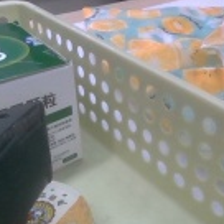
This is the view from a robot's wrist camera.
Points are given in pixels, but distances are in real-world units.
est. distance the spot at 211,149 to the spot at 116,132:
0.087 meters
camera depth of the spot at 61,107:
0.233 meters
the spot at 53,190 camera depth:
0.207 meters
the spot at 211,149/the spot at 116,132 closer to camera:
the spot at 211,149
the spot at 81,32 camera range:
0.257 meters
